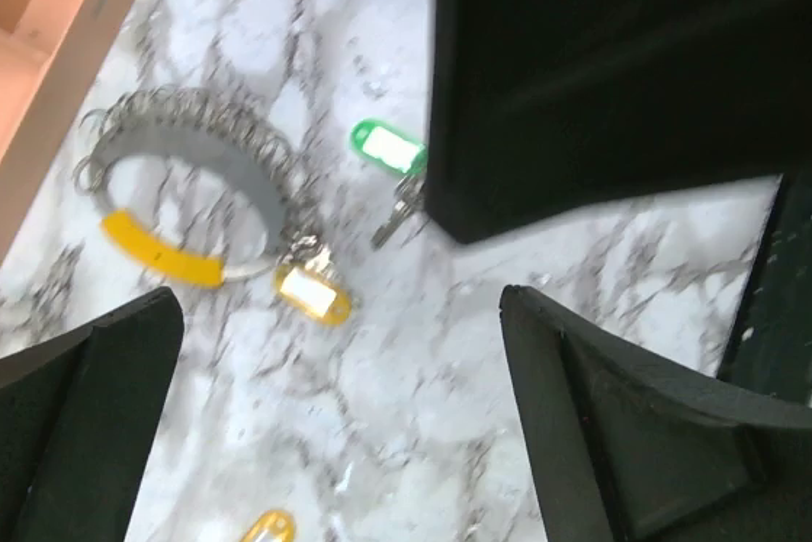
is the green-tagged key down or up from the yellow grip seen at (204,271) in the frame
up
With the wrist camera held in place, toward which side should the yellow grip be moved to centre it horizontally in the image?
right
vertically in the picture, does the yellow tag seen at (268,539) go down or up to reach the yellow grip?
up
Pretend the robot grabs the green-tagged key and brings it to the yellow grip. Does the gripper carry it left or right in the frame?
left
